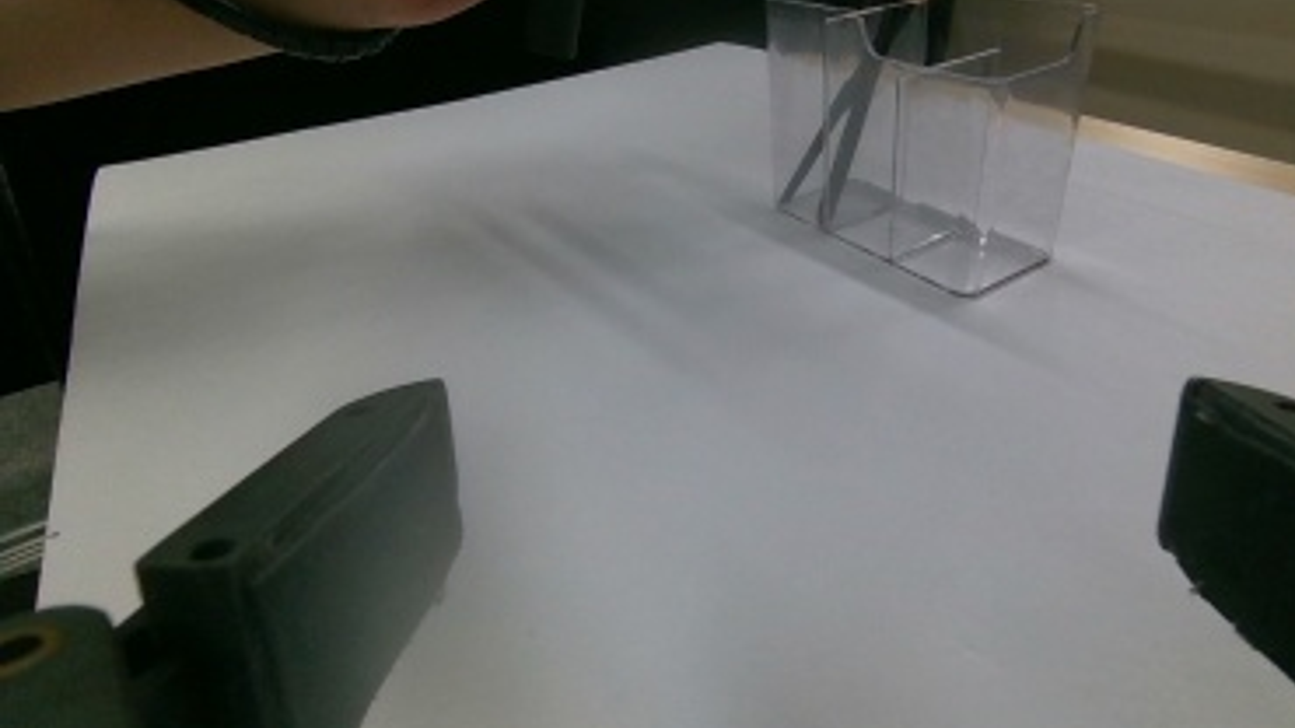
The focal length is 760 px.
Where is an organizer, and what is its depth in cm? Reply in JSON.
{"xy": [925, 89], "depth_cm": 27.7}
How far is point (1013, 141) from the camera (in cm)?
27.3
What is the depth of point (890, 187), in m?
0.311
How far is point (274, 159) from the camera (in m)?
0.501
